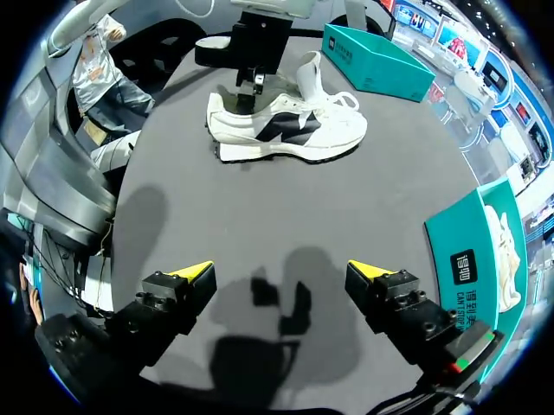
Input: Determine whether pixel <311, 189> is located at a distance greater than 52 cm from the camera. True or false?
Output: False
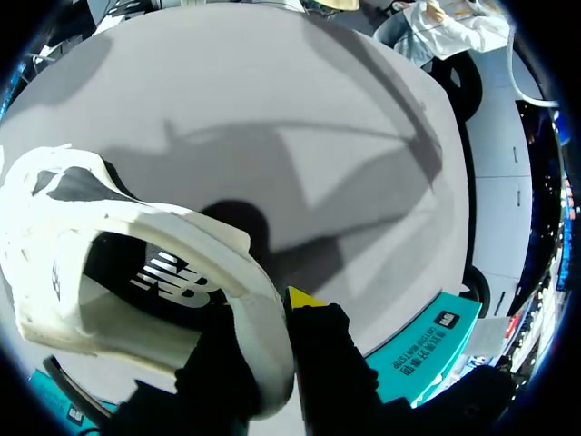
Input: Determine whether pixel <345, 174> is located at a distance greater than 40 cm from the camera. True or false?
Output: False
